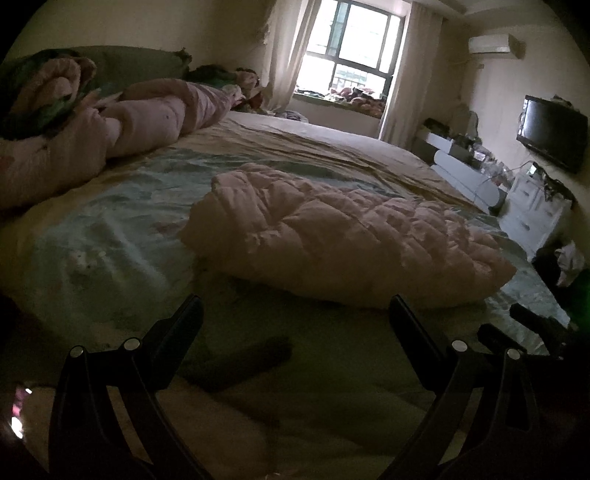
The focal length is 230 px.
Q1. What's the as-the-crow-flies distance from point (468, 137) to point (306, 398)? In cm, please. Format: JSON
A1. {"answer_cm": 292.9}

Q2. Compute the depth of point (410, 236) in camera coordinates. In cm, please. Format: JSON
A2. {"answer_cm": 30.9}

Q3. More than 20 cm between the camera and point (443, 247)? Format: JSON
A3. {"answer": true}

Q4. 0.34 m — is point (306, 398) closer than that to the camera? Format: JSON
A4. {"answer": true}

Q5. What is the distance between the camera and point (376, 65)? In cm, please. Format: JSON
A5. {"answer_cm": 270.9}

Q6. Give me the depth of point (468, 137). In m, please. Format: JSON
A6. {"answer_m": 1.885}

